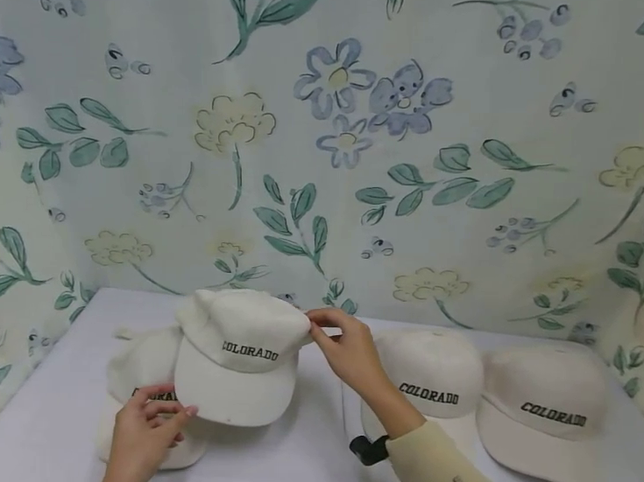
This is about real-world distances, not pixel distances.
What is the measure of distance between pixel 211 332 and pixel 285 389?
13.6 centimetres

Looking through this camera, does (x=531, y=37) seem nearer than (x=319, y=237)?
Yes

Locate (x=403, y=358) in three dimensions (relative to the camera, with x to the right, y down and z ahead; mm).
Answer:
(124, 204, 650)

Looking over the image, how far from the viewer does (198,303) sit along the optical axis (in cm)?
58.2

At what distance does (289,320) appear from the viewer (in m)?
0.543

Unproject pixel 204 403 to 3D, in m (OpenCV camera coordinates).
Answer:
(-0.153, 0.238, 0.514)

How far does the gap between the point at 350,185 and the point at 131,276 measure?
1.555ft

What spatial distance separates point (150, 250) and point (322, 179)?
35.7 cm

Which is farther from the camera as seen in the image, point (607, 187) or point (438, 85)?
point (607, 187)

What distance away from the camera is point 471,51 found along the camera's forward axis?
56.0 cm

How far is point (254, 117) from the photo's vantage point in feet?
1.965

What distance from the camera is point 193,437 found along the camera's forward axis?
56.0 cm

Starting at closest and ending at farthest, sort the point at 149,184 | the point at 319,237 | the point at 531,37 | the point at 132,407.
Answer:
the point at 132,407
the point at 531,37
the point at 149,184
the point at 319,237

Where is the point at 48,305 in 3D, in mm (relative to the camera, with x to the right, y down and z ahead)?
(-468, 122, 646)

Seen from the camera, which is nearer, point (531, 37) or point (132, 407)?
point (132, 407)

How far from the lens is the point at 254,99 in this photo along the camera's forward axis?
1.923ft

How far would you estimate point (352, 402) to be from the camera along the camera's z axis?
0.659 meters

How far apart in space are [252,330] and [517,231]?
1.576 ft

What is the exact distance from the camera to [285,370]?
580 millimetres

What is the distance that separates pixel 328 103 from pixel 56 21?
1.259 feet

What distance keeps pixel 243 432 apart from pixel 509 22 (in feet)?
2.282

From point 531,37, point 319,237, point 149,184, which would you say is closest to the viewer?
point 531,37

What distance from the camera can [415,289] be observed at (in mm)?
798
